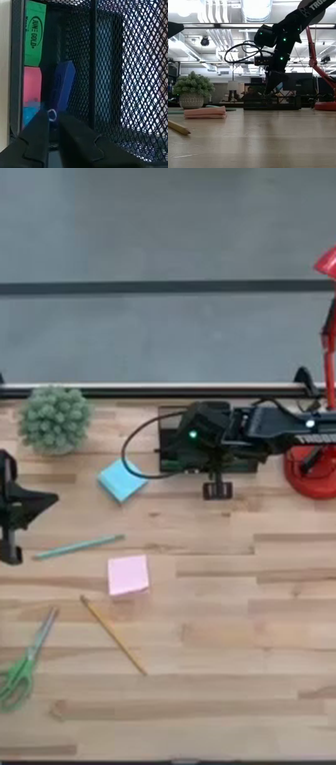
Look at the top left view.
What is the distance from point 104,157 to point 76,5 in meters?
0.129

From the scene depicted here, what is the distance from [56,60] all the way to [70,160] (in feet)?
0.333

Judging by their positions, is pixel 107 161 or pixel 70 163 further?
pixel 70 163

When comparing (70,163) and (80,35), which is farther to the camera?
(80,35)

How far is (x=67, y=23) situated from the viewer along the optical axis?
172 millimetres

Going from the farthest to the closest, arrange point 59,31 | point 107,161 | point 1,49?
point 59,31 → point 1,49 → point 107,161

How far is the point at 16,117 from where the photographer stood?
13.3 centimetres

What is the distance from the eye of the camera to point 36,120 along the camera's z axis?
0.287ft

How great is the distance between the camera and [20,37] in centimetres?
12.2

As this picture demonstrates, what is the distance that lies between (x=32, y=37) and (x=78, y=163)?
10.6cm

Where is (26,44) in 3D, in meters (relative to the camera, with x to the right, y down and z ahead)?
(-0.043, -0.030, 0.149)

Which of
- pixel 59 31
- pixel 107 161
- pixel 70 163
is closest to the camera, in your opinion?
pixel 107 161

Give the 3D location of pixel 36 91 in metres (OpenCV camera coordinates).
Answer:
(-0.036, 0.006, 0.153)

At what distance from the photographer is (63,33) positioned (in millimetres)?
172

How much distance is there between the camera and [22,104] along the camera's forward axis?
12.7 centimetres

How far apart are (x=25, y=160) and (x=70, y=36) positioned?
12.9 cm

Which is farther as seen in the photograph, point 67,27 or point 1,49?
point 67,27

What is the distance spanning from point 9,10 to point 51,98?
76mm

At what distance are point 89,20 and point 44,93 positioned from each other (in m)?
0.064

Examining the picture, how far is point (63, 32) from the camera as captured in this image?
17.2 cm

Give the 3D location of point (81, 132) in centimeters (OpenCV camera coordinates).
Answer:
(-0.1, 1.8, 8.0)

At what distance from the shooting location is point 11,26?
5.94 inches

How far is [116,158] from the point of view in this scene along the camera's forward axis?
2.55 inches
